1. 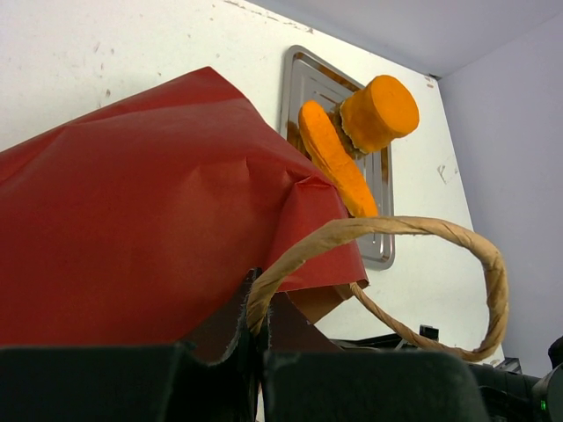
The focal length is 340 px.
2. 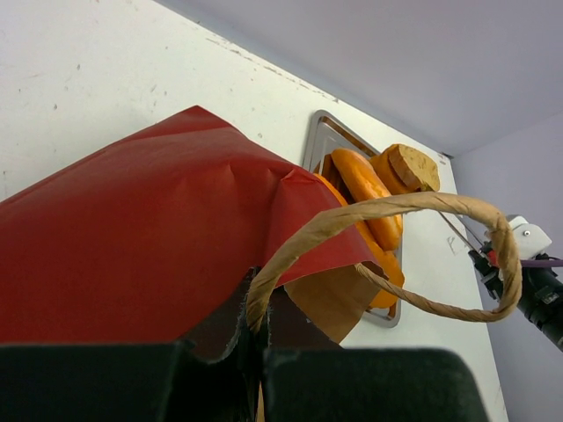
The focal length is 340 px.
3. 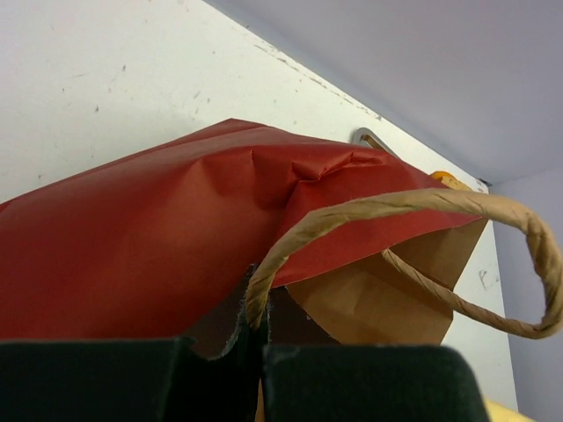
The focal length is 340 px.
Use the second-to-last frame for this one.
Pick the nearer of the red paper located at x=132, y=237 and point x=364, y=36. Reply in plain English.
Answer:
Of the red paper located at x=132, y=237 and point x=364, y=36, the lower depth value goes to the red paper located at x=132, y=237.
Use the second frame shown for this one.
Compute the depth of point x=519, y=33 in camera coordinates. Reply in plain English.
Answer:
Point x=519, y=33 sits 23.4 inches from the camera.
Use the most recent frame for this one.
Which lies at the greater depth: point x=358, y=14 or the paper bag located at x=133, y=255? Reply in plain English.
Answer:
Comparing the paper bag located at x=133, y=255 and point x=358, y=14, the more distant object is point x=358, y=14.
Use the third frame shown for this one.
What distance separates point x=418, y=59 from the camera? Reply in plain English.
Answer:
From the look of it, point x=418, y=59 is 22.4 inches from the camera.
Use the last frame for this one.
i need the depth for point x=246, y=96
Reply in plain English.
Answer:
Point x=246, y=96 sits 18.5 inches from the camera.
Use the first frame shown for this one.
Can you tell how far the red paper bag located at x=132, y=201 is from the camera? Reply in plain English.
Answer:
From the look of it, the red paper bag located at x=132, y=201 is 6.7 inches from the camera.
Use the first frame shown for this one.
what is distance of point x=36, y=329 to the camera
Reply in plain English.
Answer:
The camera sees point x=36, y=329 at a depth of 5.5 inches.
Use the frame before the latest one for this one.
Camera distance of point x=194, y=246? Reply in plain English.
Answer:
Looking through the camera, point x=194, y=246 is about 6.1 inches away.
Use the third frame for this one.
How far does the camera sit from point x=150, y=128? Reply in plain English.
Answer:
Point x=150, y=128 appears at a camera distance of 14.8 inches.
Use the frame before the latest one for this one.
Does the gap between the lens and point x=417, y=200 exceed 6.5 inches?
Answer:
No.
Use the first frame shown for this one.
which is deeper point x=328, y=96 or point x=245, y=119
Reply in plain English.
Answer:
Of point x=328, y=96 and point x=245, y=119, the one farther from the camera is point x=328, y=96.
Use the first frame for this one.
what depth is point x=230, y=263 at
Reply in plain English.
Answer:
From the lens, point x=230, y=263 is about 6.3 inches away.
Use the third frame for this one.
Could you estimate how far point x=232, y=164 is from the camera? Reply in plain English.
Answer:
Measured from the camera, point x=232, y=164 is 6.7 inches away.
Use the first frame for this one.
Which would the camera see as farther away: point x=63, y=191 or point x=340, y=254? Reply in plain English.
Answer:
Comparing point x=63, y=191 with point x=340, y=254, the object at greater depth is point x=63, y=191.
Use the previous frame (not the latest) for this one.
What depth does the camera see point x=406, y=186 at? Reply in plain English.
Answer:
The camera is separated from point x=406, y=186 by 22.2 inches.
